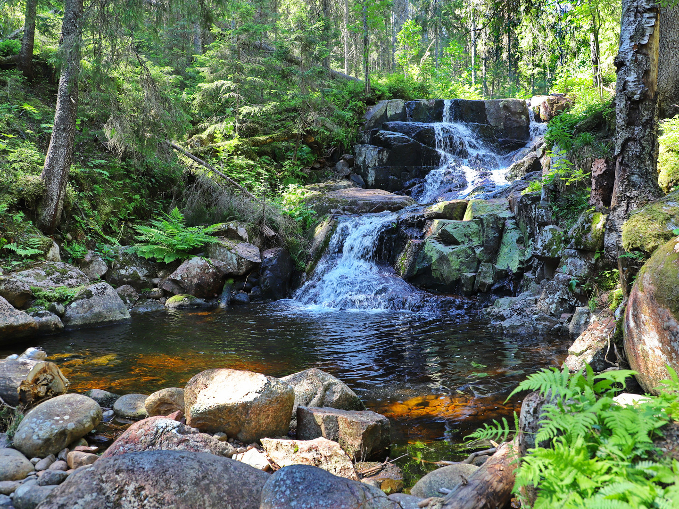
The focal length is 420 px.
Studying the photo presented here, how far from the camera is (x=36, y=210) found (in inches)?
396

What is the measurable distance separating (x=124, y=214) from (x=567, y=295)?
468 inches

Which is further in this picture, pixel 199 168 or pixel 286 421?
pixel 199 168

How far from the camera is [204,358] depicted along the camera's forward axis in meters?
6.60

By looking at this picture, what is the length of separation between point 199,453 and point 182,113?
10.6 metres

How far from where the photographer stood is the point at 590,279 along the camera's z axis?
7288 mm

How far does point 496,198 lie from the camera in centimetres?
1155

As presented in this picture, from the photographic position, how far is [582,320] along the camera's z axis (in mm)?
6667

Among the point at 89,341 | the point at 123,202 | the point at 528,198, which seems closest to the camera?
the point at 89,341

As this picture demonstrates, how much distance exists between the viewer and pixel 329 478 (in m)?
2.57

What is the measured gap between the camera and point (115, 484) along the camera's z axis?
8.18ft

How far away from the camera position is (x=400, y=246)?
38.7 ft

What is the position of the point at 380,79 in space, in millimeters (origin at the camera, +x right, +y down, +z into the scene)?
(2473, -10425, 24807)

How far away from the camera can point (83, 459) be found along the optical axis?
349cm

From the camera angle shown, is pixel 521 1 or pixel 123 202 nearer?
pixel 521 1

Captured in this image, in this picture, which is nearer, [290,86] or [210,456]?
[210,456]

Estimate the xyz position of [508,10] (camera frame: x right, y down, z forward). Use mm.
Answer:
(3075, -4455, 7537)

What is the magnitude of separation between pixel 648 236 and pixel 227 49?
50.2ft

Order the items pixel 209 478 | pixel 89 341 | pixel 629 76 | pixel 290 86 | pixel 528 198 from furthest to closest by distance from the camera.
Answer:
pixel 290 86
pixel 528 198
pixel 89 341
pixel 629 76
pixel 209 478

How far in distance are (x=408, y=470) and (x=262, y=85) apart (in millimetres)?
15192

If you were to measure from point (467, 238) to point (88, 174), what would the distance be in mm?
10645

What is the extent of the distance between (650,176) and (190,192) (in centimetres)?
1234

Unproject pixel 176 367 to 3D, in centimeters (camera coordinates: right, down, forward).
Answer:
(-242, 168, 624)
